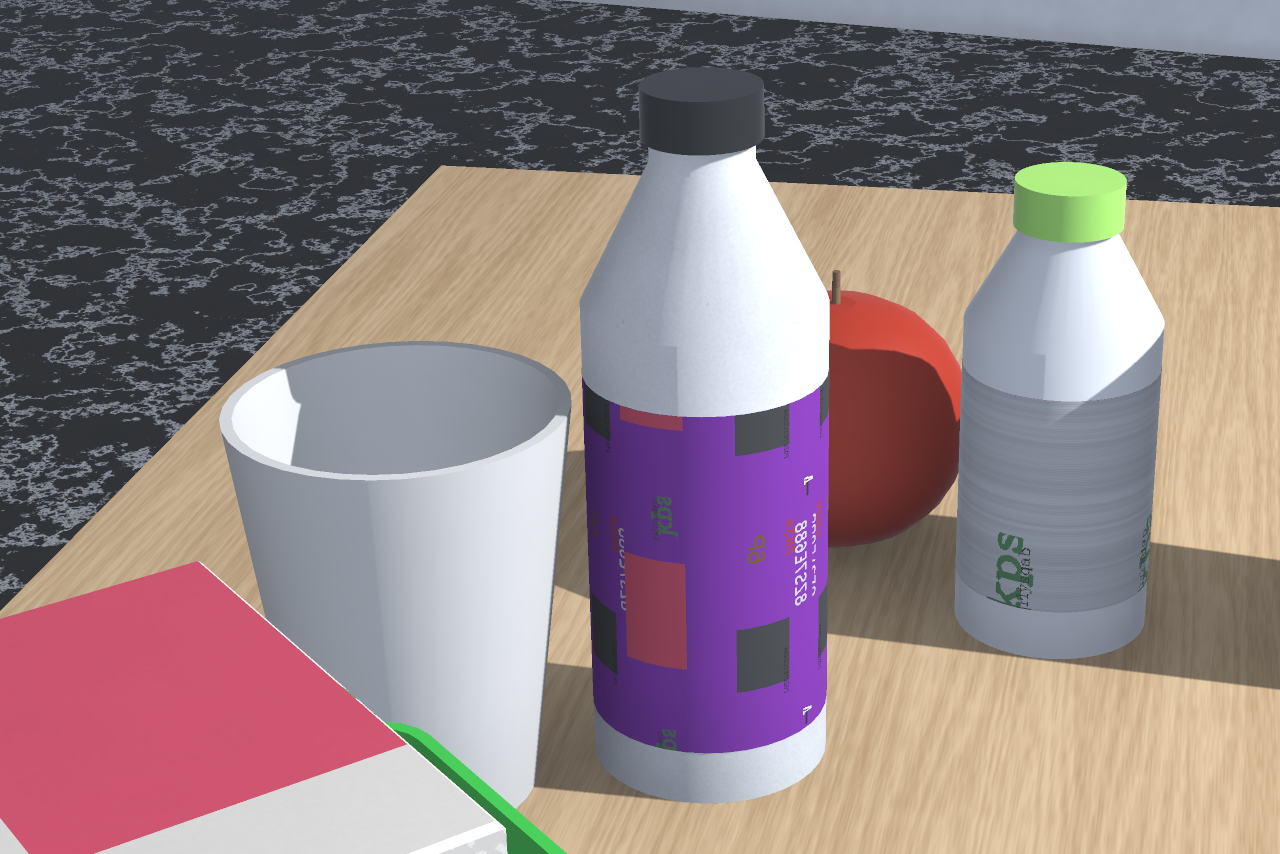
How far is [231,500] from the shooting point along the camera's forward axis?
80.3cm

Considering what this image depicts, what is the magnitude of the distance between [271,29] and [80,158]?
74.3cm

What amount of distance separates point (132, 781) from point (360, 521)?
0.30m

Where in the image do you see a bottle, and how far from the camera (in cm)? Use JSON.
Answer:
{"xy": [1059, 426], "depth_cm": 66.5}

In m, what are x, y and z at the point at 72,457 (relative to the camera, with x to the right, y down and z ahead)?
(-0.601, 0.032, 2.596)

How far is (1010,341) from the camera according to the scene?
66.3cm

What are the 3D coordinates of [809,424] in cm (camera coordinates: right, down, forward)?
(4.2, -0.1, 60.0)

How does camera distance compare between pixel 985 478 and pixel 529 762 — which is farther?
pixel 985 478

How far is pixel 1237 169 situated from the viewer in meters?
3.40

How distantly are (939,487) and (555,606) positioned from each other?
0.12 meters

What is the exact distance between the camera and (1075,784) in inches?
24.95

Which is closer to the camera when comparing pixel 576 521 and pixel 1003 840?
pixel 1003 840

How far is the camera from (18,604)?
739 mm

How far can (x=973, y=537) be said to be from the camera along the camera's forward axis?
69.5cm

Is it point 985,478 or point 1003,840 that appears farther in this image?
point 985,478

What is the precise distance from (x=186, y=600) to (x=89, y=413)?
246.2 centimetres

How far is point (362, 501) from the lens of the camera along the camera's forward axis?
565 millimetres

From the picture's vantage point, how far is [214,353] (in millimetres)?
2858
